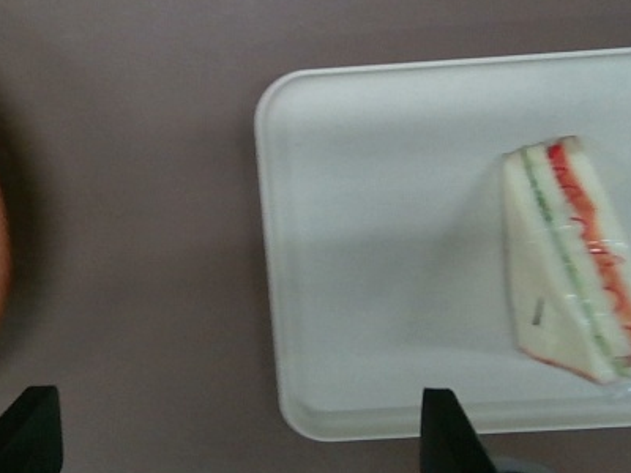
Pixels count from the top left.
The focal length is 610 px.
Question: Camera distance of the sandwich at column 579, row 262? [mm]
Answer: 342 millimetres.

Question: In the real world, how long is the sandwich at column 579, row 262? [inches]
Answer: 5.7 inches.

